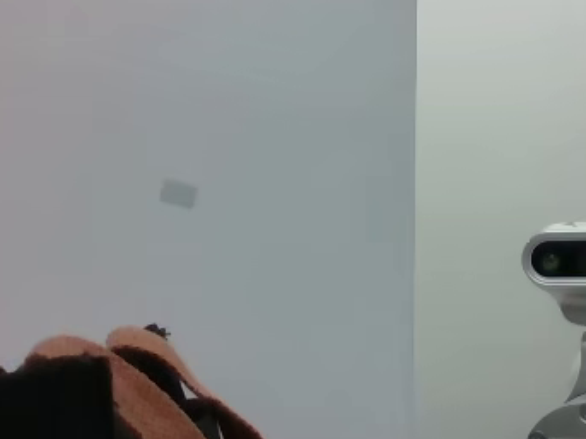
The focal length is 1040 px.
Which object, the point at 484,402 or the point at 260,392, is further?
the point at 484,402

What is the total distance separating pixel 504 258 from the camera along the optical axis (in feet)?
7.45

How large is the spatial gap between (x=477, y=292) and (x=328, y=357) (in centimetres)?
144.7

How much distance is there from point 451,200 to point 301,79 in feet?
4.80

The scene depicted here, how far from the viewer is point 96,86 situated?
885 millimetres

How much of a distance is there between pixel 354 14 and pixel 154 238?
255 mm

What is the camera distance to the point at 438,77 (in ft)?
7.64

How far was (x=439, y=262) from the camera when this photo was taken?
231.0cm

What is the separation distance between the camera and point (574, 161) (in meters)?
2.23

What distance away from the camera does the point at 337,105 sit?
0.88 meters

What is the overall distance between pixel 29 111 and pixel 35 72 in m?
0.03

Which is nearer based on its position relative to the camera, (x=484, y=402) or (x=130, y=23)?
(x=130, y=23)

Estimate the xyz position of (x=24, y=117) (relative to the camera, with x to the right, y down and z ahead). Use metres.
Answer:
(-0.227, -0.087, 0.886)

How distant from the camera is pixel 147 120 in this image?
88.5 centimetres

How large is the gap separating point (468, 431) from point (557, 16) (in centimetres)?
91.9

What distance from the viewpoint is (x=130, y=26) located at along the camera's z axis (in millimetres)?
885

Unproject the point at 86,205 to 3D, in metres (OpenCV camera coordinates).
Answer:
(-0.176, -0.012, 0.886)

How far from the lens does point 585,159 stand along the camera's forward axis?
2.23 meters

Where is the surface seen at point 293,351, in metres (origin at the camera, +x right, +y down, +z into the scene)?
(0.000, 0.112, 0.886)

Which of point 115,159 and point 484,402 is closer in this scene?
point 115,159

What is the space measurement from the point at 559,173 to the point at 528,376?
44.4 centimetres
